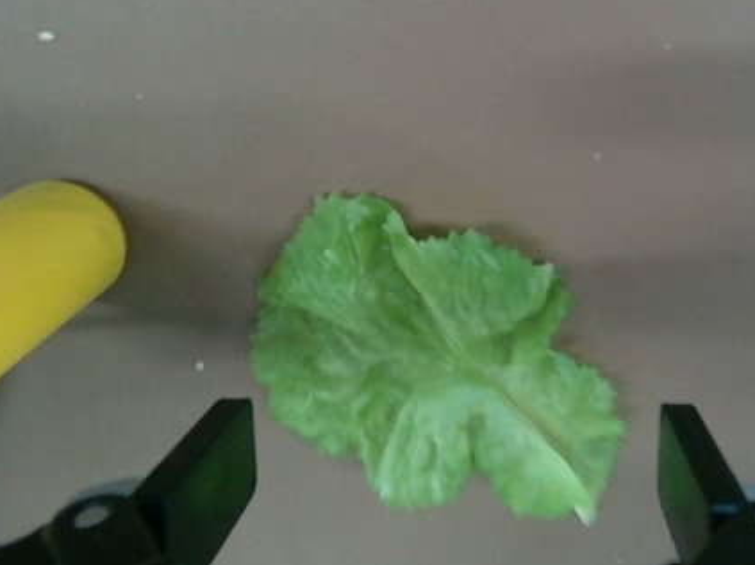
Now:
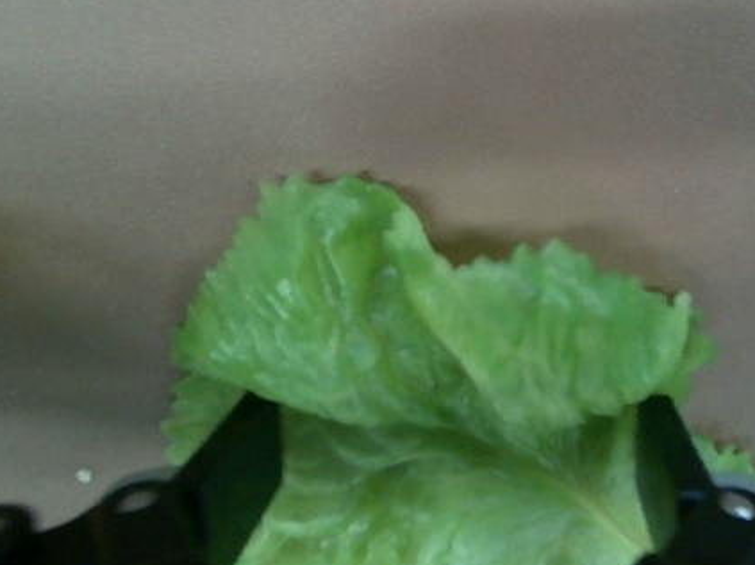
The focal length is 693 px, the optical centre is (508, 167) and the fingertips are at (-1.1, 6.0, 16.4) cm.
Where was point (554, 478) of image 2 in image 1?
[476, 369]
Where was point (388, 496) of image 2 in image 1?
[379, 380]
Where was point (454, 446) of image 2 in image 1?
[420, 349]
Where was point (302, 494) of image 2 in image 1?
[331, 376]
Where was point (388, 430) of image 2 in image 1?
[381, 338]
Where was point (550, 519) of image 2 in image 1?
[474, 393]
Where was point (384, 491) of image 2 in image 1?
[377, 376]
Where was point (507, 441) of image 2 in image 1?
[449, 346]
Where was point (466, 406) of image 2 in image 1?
[426, 326]
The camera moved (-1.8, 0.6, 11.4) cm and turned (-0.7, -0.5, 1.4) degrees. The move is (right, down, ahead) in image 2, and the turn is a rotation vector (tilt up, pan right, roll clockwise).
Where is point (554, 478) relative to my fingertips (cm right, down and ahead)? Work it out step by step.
Same point in image 1: (476, 369)
Lens distortion: small
Corrected for the turn = (476, 369) rotated by (0.7, 0.5, -1.4) degrees = (487, 360)
Disparity in y = 360 − 478 = -118 px
Pixels from centre = 360 − 167 = 193 px
Depth = (focal length × move down − pixels from centre × move ahead) / disparity = (693 × 0.6 − 193 × 11.4) / (-118) = (415.8 − 2200.2) / (-118) = -1784.4 / (-118) = 15.1 cm
Right of the camera = (x − centre x) × depth / focal length = (554 − 508) × 15.1 / 693 = 1.0 cm
Down from the camera = (y − centre y) × depth / focal length = (478 − 167) × 15.1 / 693 = 6.8 cm
Offset = (right, down, depth) − fingertips = (1.0, 6.8, 15.1) − (-1.1, 6.0, 16.4) = (2.1, 0.8, -1.3) cm
Between the fingers? maybe
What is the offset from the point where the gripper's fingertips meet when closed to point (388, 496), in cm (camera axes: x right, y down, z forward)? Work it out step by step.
Same point in image 1: (379, 380)
Lens distortion: small
Corrected for the turn = (379, 380) rotated by (0.7, 0.5, -1.4) degrees = (391, 373)
Disparity in y = 373 − 496 = -123 px
Pixels from centre = 373 − 167 = 206 px
Depth = (focal length × move down − pixels from centre × move ahead) / disparity = (693 × 0.6 − 206 × 11.4) / (-123) = (415.8 − 2348.4) / (-123) = -1932.6 / (-123) = 15.7 cm
Right of the camera = (x − centre x) × depth / focal length = (388 − 508) × 15.7 / 693 = -2.7 cm
Down from the camera = (y − centre y) × depth / focal length = (496 − 167) × 15.7 / 693 = 7.5 cm
Offset = (right, down, depth) − fingertips = (-2.7, 7.5, 15.7) − (-1.1, 6.0, 16.4) = (-1.6, 1.5, -0.7) cm
Between the fingers? maybe
